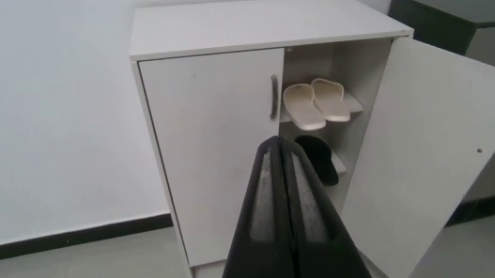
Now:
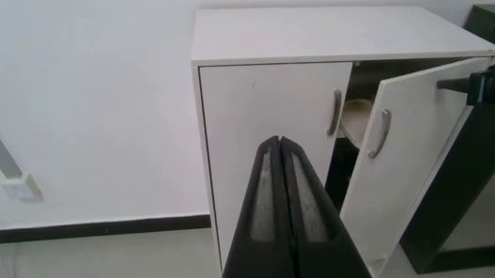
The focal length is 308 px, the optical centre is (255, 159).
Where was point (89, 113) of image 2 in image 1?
[34, 120]
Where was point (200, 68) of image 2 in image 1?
[139, 62]
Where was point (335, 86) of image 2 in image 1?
[272, 72]
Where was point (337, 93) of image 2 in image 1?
[274, 78]
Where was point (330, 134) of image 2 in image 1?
[272, 119]
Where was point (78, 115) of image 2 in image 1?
[22, 124]
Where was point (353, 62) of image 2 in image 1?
[285, 48]
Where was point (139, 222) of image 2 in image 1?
[101, 228]
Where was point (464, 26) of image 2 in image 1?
[387, 12]
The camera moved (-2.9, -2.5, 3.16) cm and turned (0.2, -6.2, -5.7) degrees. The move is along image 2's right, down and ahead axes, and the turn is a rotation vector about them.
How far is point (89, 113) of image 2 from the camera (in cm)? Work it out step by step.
Same point in image 1: (34, 120)
Lens distortion: small
Corrected for the turn = (34, 120) rotated by (-0.2, 6.2, 5.7) degrees = (86, 105)
Parallax in y = 105 - 113 = -8 px, too small to triangulate
Estimated depth: about 77.1 cm
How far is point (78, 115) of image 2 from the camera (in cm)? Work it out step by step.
Same point in image 1: (22, 124)
Lens distortion: small
Corrected for the turn = (22, 124) rotated by (-0.2, 6.2, 5.7) degrees = (75, 108)
Parallax in y = 108 - 115 = -7 px, too small to triangulate
Estimated depth: about 77.3 cm
